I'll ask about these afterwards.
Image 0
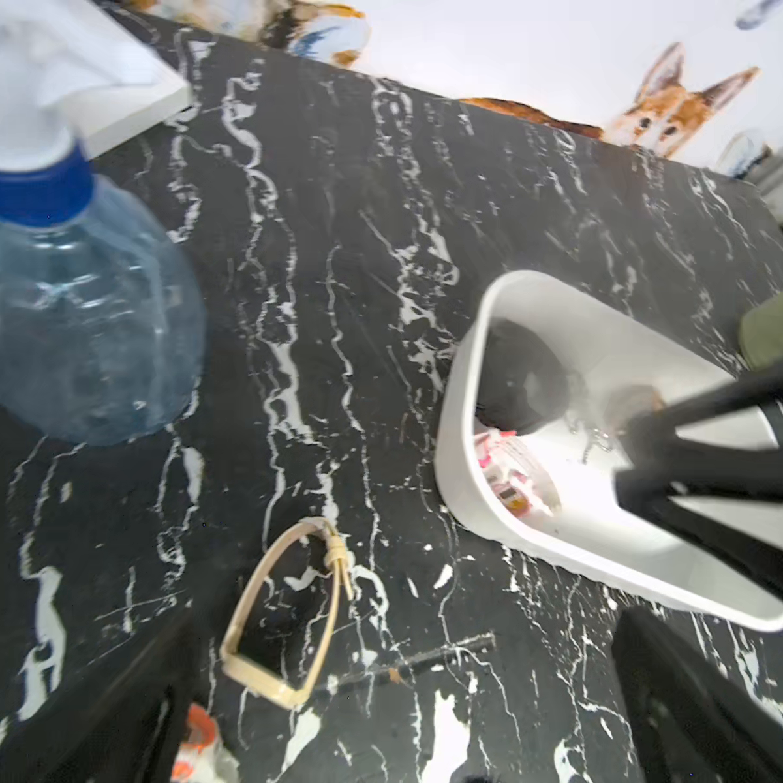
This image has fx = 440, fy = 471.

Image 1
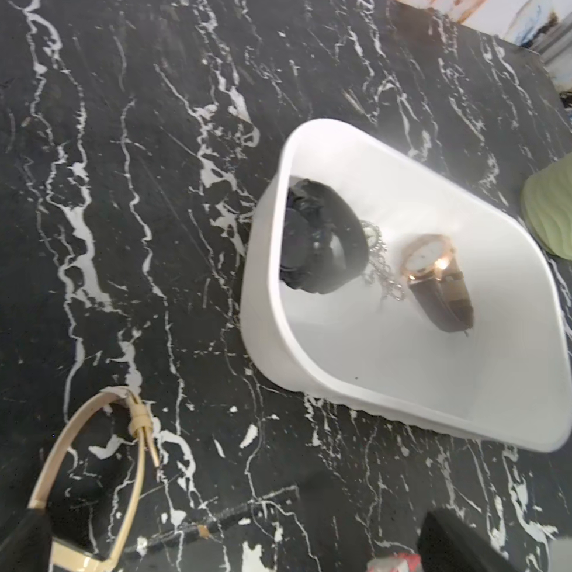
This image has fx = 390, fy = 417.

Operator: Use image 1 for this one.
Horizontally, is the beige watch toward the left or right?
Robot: right
